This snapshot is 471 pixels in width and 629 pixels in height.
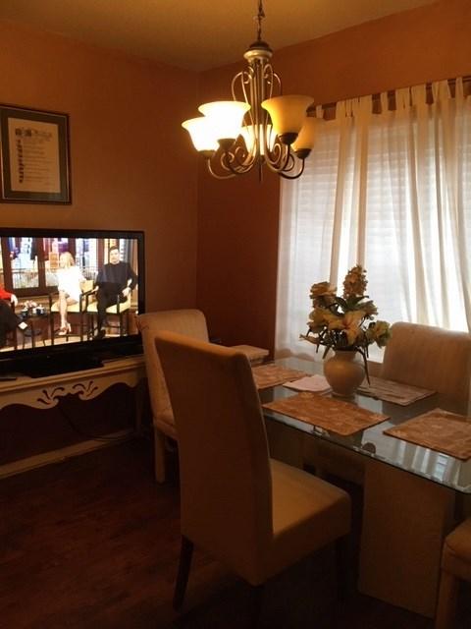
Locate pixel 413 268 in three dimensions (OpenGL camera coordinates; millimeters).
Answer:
(910, 233, -2729)

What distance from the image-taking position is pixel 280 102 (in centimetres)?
189

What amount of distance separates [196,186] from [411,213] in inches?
67.2

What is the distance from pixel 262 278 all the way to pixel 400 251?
1012 millimetres

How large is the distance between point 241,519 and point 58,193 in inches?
88.2

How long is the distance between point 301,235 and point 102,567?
80.6 inches

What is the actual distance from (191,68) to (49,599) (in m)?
3.21

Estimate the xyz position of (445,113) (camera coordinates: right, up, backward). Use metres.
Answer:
(0.99, 0.94, -2.51)

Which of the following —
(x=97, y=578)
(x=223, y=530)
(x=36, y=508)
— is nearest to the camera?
(x=223, y=530)

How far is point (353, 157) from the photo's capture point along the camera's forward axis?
9.52 feet

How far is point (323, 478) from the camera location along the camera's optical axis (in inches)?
111

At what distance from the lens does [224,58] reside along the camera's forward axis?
341 centimetres

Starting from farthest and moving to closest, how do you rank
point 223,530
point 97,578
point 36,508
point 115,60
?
point 115,60 > point 36,508 > point 97,578 > point 223,530

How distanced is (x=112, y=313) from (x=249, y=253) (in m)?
1.00

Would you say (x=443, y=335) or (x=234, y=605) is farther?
(x=443, y=335)

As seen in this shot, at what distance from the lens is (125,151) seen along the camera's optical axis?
134 inches

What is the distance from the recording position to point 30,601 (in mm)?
2037

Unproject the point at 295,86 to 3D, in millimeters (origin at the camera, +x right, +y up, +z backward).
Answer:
(359, 1353, -3180)

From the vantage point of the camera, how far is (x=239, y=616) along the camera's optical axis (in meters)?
1.98

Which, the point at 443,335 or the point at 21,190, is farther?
the point at 21,190

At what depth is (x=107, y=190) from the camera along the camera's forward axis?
11.0 feet

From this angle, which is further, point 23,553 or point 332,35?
point 332,35

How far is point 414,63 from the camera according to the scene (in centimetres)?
265
